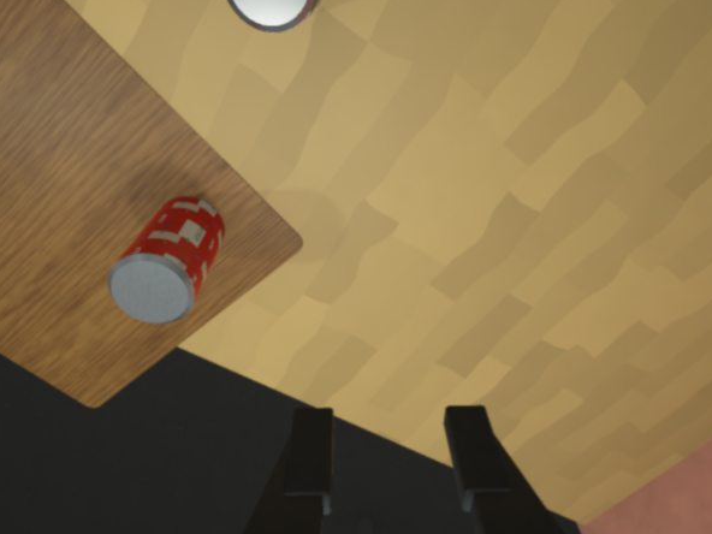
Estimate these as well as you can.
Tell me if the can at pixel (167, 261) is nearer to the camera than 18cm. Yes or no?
no
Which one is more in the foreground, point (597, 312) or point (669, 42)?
Point (669, 42) is closer.
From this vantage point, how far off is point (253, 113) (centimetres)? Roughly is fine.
It's 42cm away.
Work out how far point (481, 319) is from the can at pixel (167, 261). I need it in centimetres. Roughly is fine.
Looks like 35cm.
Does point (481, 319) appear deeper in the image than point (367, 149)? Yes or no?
yes
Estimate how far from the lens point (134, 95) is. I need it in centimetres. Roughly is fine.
It's 41cm away.
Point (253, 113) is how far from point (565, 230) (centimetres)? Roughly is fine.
33cm
